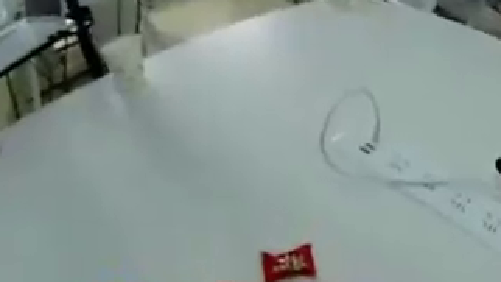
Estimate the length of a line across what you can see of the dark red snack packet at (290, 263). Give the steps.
Physical span: about 4.1 cm
Edge pixels: (264, 268), (313, 259)
Apparent span = sqrt((313 - 264)^2 + (268 - 259)^2) = 50 px
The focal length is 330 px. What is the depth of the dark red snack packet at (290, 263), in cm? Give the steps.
Depth = focal length * physical span / apparent span = 330 * 4.1 / 50 = 27.1 cm
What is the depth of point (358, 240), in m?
0.274
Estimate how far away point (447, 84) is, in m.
0.457
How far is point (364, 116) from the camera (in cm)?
41.5
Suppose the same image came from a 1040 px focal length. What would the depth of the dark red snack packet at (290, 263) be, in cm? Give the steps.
Depth = focal length * physical span / apparent span = 1040 * 4.1 / 50 = 85.3 cm
